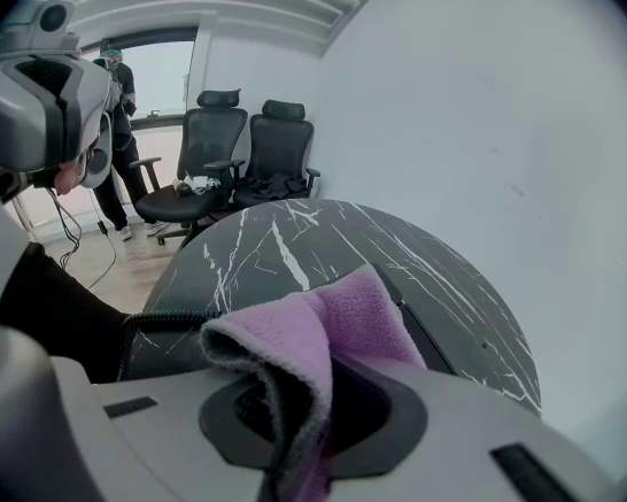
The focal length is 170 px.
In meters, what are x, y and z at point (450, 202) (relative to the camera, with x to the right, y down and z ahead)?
(0.495, -0.183, 0.524)

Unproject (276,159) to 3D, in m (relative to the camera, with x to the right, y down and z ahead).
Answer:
(-0.298, -0.740, 1.303)

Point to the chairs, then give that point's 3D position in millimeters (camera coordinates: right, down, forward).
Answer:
(277, 147), at (-287, -828, 1275)

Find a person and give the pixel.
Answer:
(126, 78)

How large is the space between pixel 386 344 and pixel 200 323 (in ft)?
0.612

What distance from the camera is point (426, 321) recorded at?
0.789ft

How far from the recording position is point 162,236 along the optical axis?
1.088m

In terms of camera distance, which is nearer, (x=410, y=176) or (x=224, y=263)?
(x=224, y=263)

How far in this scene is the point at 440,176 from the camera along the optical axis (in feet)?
1.803

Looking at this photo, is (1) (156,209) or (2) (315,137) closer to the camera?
(1) (156,209)

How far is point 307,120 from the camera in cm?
135.3

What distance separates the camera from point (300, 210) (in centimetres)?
44.2

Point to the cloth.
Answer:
(322, 329)

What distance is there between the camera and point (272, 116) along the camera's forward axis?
1194mm

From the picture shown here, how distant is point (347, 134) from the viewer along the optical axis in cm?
100.0

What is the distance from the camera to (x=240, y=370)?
2.65 inches

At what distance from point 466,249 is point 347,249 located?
47.5 centimetres

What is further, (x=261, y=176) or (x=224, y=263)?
(x=261, y=176)

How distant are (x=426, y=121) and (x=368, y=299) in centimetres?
83.8

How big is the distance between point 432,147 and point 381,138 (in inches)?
11.62
